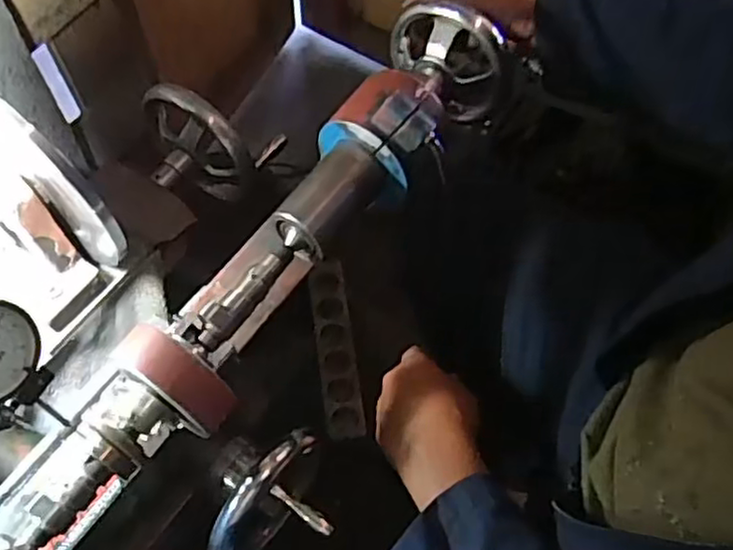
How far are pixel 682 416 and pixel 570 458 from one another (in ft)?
0.59

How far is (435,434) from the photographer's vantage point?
48.2 cm

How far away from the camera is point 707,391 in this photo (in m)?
0.34

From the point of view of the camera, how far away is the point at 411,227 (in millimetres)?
1195

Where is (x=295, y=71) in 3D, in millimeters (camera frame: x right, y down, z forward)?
(-160, -440, 1554)

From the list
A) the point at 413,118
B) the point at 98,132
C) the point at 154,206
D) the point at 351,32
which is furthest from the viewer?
the point at 351,32

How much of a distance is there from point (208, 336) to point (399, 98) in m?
0.21

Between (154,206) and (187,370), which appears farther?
(154,206)

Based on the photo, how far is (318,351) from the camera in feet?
3.30

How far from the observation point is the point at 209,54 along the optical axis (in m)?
1.41

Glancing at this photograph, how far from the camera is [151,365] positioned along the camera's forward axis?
1.305 ft

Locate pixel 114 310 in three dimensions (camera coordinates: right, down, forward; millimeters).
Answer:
(-220, 32, 583)

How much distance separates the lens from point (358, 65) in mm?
1582

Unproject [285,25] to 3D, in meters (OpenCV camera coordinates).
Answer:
(-0.179, -0.527, 1.526)

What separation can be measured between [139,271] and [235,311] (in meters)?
0.17

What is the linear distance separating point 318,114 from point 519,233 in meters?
0.61

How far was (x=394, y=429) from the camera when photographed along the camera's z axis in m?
0.52

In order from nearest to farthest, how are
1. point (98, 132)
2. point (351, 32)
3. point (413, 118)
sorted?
point (413, 118)
point (98, 132)
point (351, 32)

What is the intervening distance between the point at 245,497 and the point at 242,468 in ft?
0.13

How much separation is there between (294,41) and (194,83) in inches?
10.43

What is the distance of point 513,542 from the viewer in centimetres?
42.1

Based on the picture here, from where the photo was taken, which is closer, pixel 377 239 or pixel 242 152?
pixel 242 152

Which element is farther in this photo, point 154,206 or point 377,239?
point 377,239
